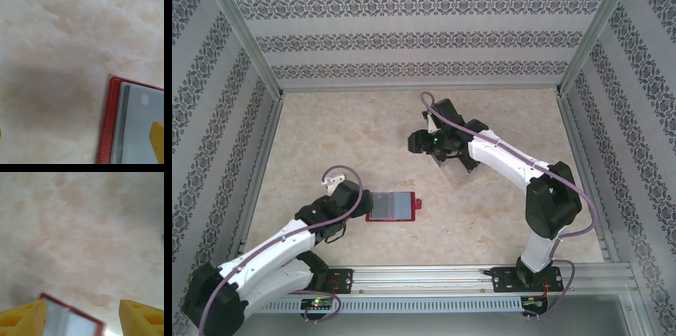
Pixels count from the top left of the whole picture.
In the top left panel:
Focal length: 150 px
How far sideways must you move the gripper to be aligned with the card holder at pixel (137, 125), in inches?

Relative to the jaws, the side-to-side position of the card holder at pixel (137, 125) is 2.7 inches right.

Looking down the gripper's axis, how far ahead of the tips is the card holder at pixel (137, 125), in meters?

For the fingertips to be even with the card holder at pixel (137, 125), the arm must advance 0.055 meters.

